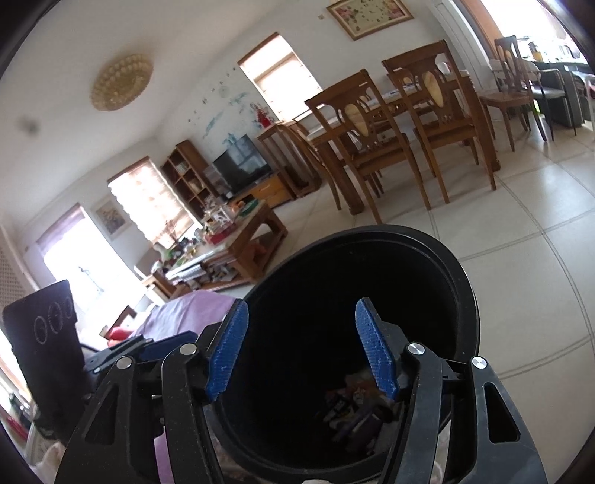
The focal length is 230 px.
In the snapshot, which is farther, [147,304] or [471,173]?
[147,304]

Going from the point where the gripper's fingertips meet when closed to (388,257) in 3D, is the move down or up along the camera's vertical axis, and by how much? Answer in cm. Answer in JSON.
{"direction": "up", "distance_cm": 2.8}

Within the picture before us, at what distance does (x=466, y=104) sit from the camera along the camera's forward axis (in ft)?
2.977

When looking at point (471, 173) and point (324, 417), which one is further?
point (471, 173)

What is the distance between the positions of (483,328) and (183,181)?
4.797 metres

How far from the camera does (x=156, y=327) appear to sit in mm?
462

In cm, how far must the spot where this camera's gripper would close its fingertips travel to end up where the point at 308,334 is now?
22.7

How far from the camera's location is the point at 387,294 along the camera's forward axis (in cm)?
28.7

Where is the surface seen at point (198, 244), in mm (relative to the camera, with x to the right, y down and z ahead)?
(-1168, -62, 2505)

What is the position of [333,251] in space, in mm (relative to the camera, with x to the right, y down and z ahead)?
(44, 1, 296)

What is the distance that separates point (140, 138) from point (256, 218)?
3.572 m

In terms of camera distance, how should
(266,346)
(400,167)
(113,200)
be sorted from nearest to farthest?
(266,346)
(400,167)
(113,200)

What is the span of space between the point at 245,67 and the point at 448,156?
3077 millimetres

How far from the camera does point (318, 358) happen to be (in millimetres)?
347

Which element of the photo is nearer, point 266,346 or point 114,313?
point 266,346

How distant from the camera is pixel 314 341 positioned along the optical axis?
342 mm

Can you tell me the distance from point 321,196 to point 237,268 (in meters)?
1.435

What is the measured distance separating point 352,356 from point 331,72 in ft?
11.005

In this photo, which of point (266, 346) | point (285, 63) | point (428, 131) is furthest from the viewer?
point (285, 63)

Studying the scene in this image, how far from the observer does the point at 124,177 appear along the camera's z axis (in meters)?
3.214

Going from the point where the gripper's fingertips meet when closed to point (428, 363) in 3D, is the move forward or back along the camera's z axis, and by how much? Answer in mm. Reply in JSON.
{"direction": "back", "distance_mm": 63}

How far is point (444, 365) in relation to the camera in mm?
70

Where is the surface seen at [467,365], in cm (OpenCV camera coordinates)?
(6.8, 4.6, 6.5)

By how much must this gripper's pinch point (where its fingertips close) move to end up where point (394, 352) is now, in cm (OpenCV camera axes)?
(3.6, 0.3, -5.1)

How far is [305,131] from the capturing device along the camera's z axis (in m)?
2.110

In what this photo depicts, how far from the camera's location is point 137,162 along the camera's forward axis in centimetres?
346.1

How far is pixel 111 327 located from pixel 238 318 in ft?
10.570
